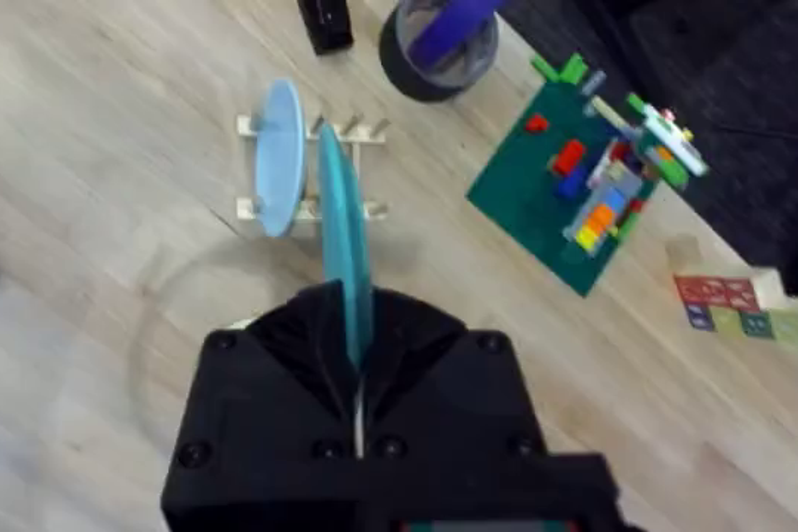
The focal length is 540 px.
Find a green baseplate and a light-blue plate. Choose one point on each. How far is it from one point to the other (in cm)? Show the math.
Green baseplate: pixel (512, 194), depth ≈ 51.5 cm
Light-blue plate: pixel (281, 133), depth ≈ 38.3 cm
Difference across the image ≈ 20.4 cm
Depth difference = 51.5 - 38.3 = 13.2 cm
Distance = sqrt(difference across the image^2 + depth difference^2) = sqrt(20.4^2 + 13.2^2) = 24.3 cm
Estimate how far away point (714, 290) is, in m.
0.518
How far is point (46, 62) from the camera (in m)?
0.419
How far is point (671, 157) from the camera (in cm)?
44.3
